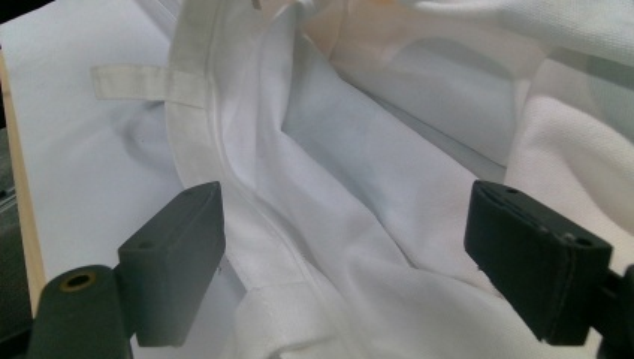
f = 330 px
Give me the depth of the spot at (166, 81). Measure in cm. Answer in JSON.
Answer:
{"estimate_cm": 21.7}
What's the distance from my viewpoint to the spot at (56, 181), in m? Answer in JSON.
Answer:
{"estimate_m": 0.260}
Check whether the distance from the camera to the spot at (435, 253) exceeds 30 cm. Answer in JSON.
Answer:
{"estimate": false}
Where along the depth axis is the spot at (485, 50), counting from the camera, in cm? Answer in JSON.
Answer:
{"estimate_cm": 19.1}
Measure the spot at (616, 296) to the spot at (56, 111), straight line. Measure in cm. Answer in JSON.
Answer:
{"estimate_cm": 40.7}
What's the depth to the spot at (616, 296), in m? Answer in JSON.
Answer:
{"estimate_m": 0.061}
